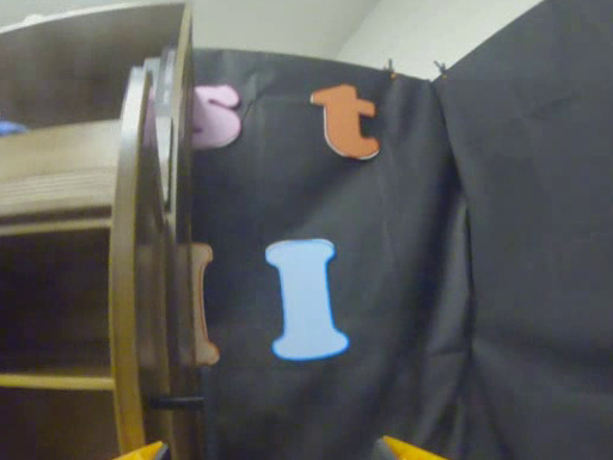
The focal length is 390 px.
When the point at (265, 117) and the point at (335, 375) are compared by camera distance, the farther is the point at (265, 117).
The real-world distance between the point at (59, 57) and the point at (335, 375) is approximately one hundred twelve centimetres.
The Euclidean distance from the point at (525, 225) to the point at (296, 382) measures seventy-two centimetres.
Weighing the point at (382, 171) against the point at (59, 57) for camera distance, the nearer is the point at (59, 57).
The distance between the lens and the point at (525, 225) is eighty-seven centimetres.
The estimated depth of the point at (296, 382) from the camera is eighty centimetres.
